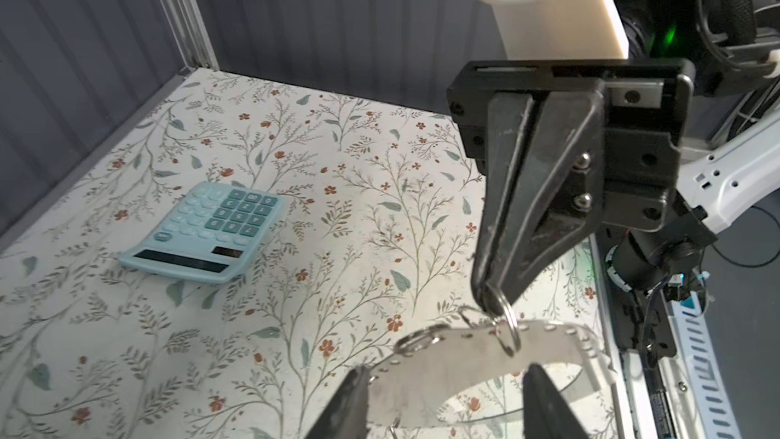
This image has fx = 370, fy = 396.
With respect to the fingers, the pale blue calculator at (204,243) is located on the left.
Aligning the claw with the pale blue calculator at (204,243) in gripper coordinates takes 28 cm to the left and 17 cm down.
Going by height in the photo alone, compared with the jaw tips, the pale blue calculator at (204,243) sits higher.
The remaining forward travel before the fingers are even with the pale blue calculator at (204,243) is 30 cm.
